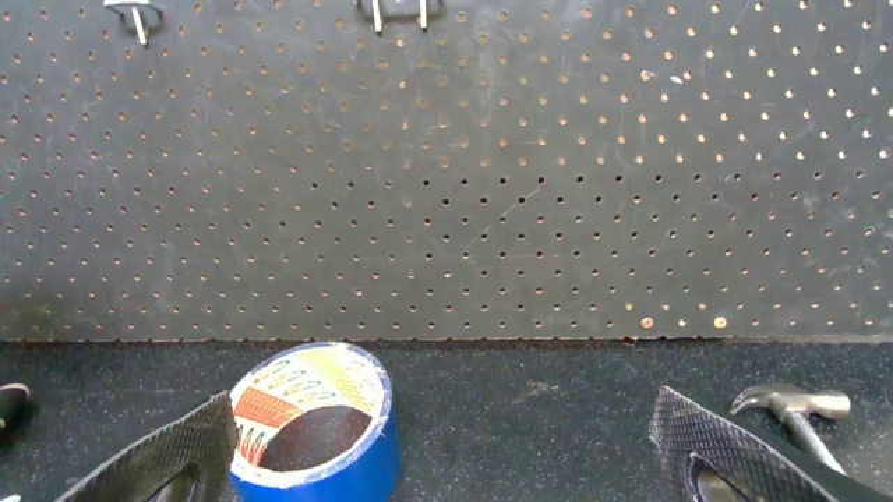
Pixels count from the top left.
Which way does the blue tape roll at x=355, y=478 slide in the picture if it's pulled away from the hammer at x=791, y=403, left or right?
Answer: Left.
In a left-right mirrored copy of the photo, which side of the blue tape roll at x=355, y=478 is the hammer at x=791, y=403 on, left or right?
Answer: Left.
